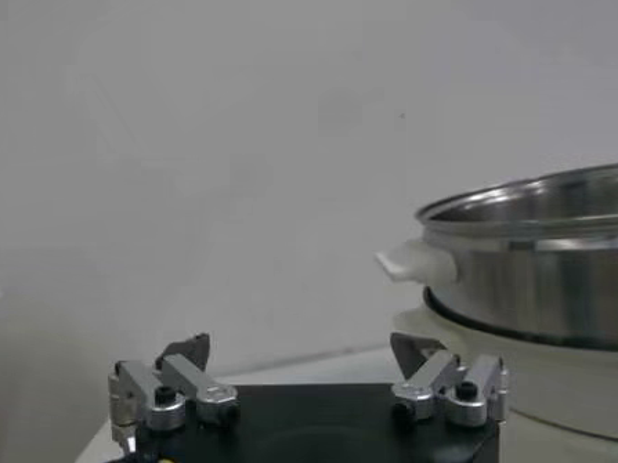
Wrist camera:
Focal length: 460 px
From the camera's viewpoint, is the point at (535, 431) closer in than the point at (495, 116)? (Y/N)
Y
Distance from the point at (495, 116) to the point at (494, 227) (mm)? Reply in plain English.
The distance from the point at (494, 227) to the point at (495, 116) is 417 mm.
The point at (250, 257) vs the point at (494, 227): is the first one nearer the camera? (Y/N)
N
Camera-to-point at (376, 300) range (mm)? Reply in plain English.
The point at (376, 300) appears at a camera distance of 674 mm.
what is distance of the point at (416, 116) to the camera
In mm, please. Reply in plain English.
Looking through the camera, the point at (416, 116) is about 638 mm away.
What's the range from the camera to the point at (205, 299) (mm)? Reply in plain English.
The point at (205, 299) has a depth from the camera of 669 mm.
